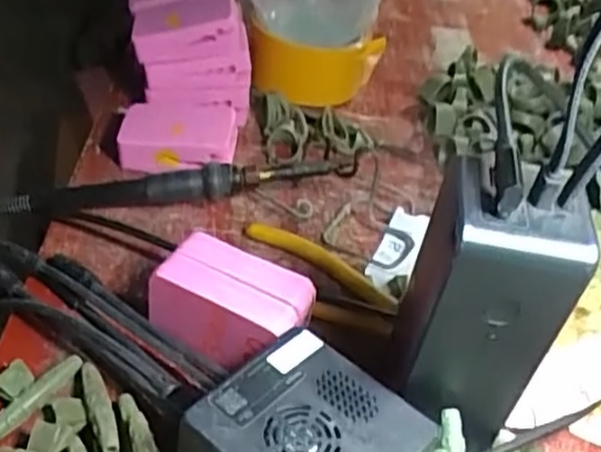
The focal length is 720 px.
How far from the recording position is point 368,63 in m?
0.549

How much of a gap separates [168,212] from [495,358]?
0.216 meters

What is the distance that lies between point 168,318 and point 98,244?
0.087m

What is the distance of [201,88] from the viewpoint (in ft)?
1.596

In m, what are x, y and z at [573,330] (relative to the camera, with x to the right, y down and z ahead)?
(0.140, 0.055, 0.384)

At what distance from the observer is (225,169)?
413 mm

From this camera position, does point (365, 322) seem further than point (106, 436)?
Yes

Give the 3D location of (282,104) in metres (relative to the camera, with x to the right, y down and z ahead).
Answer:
(-0.013, -0.082, 0.499)

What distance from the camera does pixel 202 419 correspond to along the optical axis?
10.44 inches

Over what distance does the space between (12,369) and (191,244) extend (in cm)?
10.1

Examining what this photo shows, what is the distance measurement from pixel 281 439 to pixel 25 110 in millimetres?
1380

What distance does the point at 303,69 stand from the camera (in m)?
0.547

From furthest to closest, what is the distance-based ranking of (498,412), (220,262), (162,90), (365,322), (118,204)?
(162,90)
(118,204)
(365,322)
(220,262)
(498,412)

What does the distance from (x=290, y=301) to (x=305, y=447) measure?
0.079 m

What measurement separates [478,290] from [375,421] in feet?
0.217

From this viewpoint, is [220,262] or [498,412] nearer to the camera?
[498,412]

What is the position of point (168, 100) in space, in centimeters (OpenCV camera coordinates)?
(-8.7, -8.2, 47.4)

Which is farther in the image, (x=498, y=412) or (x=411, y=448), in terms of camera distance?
(x=498, y=412)

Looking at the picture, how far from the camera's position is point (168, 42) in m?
0.470

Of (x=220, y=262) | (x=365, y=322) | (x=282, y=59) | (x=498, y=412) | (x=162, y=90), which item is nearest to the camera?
(x=498, y=412)

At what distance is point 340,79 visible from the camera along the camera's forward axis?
1.878 feet

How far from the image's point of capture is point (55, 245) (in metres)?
0.396

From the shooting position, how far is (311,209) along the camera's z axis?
438 mm
